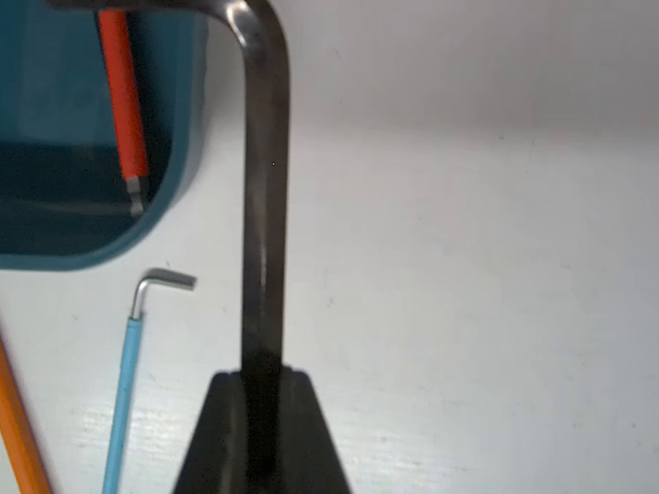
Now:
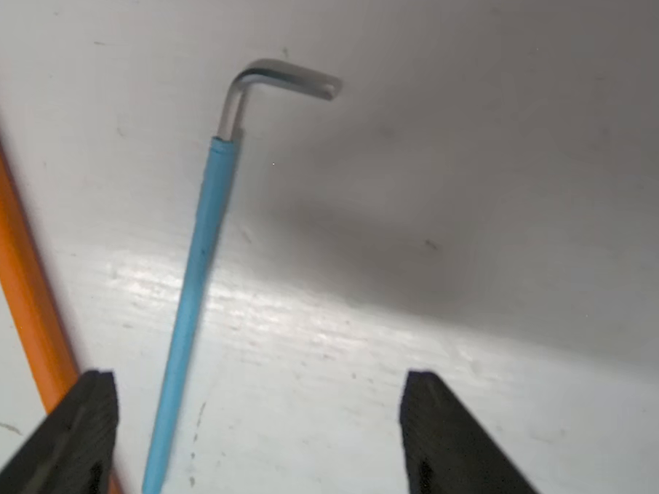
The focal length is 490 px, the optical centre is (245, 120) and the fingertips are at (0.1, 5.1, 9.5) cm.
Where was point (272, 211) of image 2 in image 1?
[167, 360]
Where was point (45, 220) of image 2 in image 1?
[27, 379]
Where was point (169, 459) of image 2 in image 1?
out of view
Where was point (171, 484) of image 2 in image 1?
out of view
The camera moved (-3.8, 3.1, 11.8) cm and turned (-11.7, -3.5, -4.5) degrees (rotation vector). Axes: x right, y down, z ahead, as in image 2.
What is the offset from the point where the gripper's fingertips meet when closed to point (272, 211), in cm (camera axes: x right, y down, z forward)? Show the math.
Same point in image 1: (167, 360)
Lens distortion: small
Without the rotation = (167, 360) rotated by (11.7, 3.5, 4.5) degrees = (189, 239)
Disparity in x = 189 - 272 = -83 px
Pixels from centre = 189 - 245 = -56 px
Depth = (focal length · move right - pixels from centre · move ahead) / disparity = (490 · (-3.8) - (-56) · 11.8) / (-83) = (-1862 - (-660.8)) / (-83) = -1201.2 / (-83) = 14.5 cm
Right of the camera ≈ 0.8 cm
Down from the camera ≈ 2.5 cm
From the fingertips = (right, down, depth) - fingertips = (0.8, 2.5, 14.5) - (0.1, 5.1, 9.5) = (0.7, -2.6, 5.0) cm
If I closed now, would that point be between the fingertips? no
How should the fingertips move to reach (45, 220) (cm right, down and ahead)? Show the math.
Same point in image 1: (27, 379)
Lens distortion: small, but non-square pixels can throw off triangulation
Depth by eye ≈ 16.0 cm
Right of the camera ≈ -6.5 cm
Down from the camera ≈ 3.0 cm
From the fingertips = (right, down, depth) - fingertips = (-6.5, 3.0, 16.0) - (0.1, 5.1, 9.5) = (-6.6, -2.1, 6.5) cm
If I closed now, would that point be between the fingertips? no
